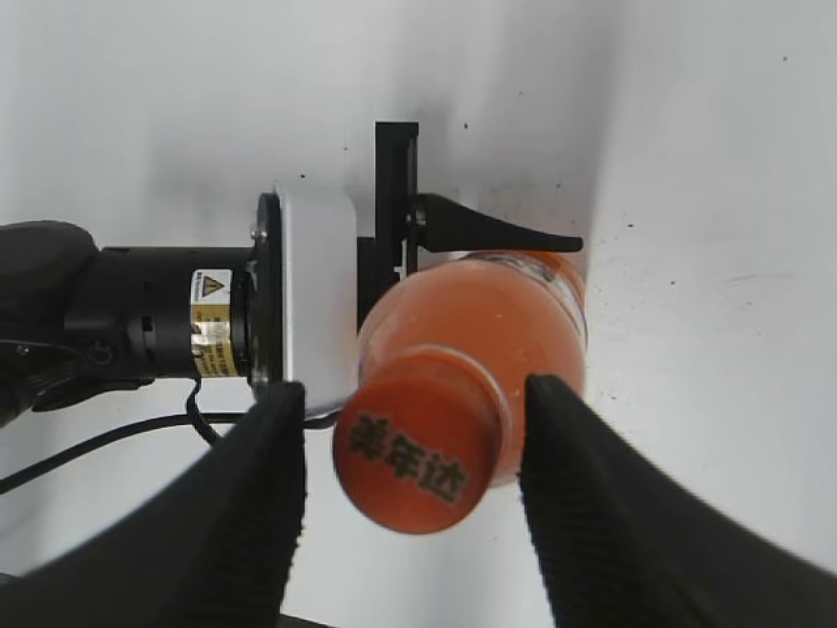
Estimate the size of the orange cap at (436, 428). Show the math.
Real size ≈ 3.0 cm
Edges: (358, 507), (481, 384)
Apparent size = √((481 − 358)² + (507 − 384)²) = 174 px
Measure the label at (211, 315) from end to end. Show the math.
Real size ≈ 4.3 cm
Edges: (209, 270), (216, 376)
Apparent size = √((216 − 209)² + (376 − 270)²) = 106 px
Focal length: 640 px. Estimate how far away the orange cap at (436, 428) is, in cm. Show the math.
Distance = focal length × real size ÷ apparent size = 640 × 3.0 ÷ 174 = 11.0 cm
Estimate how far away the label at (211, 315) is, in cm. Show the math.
Distance = focal length × real size ÷ apparent size = 640 × 4.3 ÷ 106 = 26.0 cm
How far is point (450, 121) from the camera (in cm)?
33.7
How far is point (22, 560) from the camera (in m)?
0.454
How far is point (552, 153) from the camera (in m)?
0.326
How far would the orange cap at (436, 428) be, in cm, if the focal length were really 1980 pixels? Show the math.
Distance = focal length × real size ÷ apparent size = 1980 × 3.0 ÷ 174 = 34.1 cm
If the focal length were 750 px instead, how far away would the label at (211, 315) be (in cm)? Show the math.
Distance = focal length × real size ÷ apparent size = 750 × 4.3 ÷ 106 = 30.4 cm
